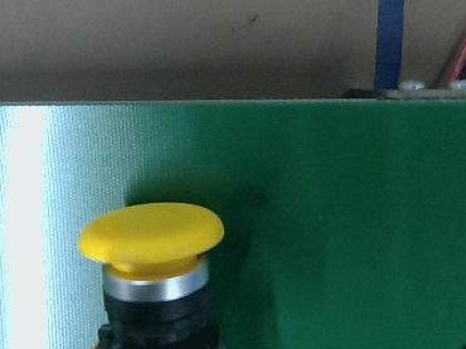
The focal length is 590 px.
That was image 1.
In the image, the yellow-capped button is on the left.
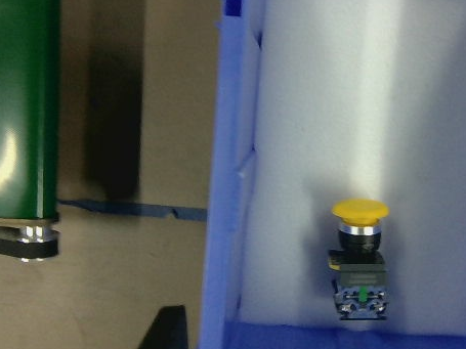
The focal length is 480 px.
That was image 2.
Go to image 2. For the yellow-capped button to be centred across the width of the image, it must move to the left.
